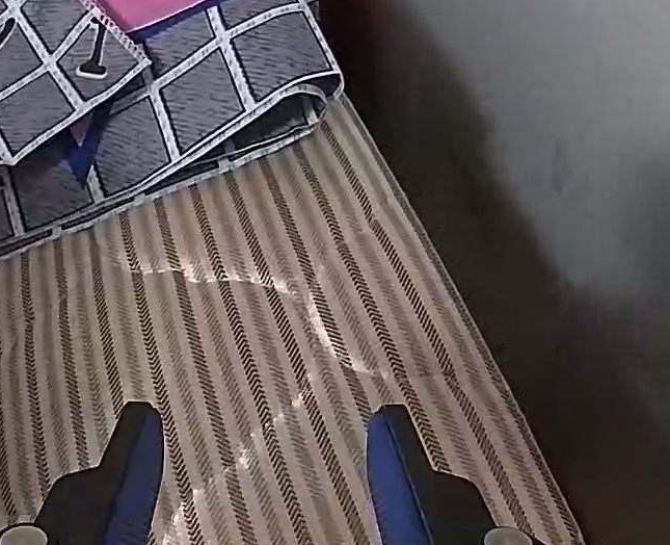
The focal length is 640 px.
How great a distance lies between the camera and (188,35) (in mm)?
265

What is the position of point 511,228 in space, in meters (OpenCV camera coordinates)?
(0.124, -0.030, 0.437)

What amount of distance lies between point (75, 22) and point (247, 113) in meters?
0.10

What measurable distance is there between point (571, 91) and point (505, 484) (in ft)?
0.69

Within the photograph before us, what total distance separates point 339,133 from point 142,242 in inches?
3.89

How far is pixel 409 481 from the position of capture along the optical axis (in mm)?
94

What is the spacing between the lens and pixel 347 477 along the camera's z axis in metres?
0.20

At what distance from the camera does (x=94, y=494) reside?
3.35 inches

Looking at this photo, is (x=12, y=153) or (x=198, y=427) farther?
(x=12, y=153)

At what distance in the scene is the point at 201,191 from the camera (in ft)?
0.87

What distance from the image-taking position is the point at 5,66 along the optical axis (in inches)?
10.46

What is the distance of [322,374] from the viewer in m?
0.22

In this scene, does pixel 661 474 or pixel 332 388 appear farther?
pixel 661 474

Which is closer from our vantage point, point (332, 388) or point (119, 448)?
point (119, 448)

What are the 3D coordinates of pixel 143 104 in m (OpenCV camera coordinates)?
(-0.083, -0.074, 0.266)

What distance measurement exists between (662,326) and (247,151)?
222 mm

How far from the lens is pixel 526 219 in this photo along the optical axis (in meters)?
0.41
